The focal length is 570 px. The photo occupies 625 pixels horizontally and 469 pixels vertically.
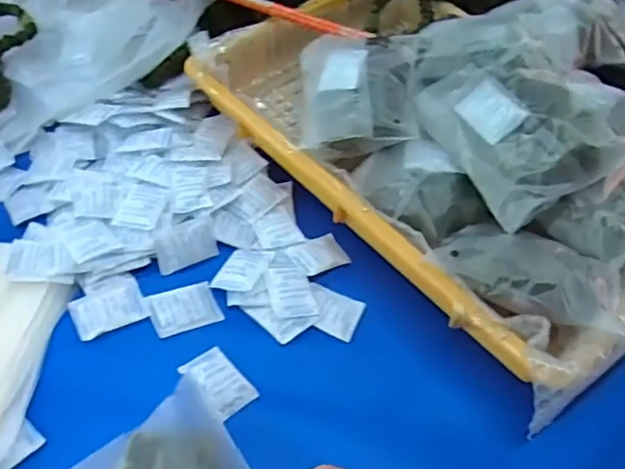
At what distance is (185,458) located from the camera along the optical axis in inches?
12.04

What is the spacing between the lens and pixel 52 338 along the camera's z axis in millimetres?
384

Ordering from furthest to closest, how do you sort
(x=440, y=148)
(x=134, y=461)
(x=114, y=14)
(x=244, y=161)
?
(x=114, y=14), (x=244, y=161), (x=440, y=148), (x=134, y=461)

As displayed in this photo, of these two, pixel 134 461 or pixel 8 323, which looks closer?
pixel 134 461

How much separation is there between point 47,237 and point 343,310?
0.738 ft

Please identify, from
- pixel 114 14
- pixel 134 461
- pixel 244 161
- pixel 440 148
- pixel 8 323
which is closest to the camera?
pixel 134 461

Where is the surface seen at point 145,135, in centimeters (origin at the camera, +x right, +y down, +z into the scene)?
(-14.6, -8.7, 50.2)

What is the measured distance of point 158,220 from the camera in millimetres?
431

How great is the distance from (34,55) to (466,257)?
43.8 cm

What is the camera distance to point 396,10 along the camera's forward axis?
1.958 feet

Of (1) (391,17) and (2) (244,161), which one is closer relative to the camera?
(2) (244,161)

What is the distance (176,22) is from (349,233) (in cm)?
25.6

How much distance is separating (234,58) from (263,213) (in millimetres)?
153

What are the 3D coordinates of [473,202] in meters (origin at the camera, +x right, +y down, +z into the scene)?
(0.117, -0.023, 0.419)

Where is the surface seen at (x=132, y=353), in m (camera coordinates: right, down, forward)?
(-0.119, 0.079, 0.381)

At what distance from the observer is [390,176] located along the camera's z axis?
17.48 inches

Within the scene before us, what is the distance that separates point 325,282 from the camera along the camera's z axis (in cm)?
43.5

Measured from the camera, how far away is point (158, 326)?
387 millimetres

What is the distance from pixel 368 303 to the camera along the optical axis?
1.387 feet

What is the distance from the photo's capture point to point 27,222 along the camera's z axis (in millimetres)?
446

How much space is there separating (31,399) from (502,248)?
318 mm

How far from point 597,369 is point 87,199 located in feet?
1.220
